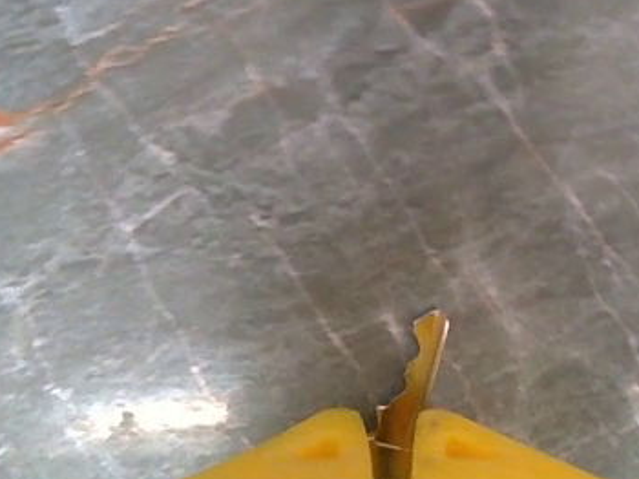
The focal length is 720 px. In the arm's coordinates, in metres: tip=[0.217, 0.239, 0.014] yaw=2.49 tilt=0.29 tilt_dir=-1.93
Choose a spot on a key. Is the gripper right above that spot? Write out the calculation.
Key: at (422, 373)
Where the gripper would land: (400, 440)
Gap right in the picture ≈ 0.003 m
Gap up in the picture ≈ 0.010 m
Picture right, in the arm's axes = (cos(yaw), sin(yaw)) = (cos(2.49), sin(2.49)) = (-0.795, 0.606)
Picture up, in the arm's axes = (-sin(yaw), cos(yaw)) = (-0.606, -0.795)
Move = gap right · picture right + gap up · picture up = 0.003 · (-0.795, 0.606) + 0.010 · (-0.606, -0.795) = (-0.008, -0.006) m
New position = tip + move = (0.217, 0.239) + (-0.008, -0.006) = (0.209, 0.233) m
Length of the move = √((-0.008)² + (-0.006)²) = 0.010 m
Lined up (within 0.02 m)? 0.010 < 0.02, so yes
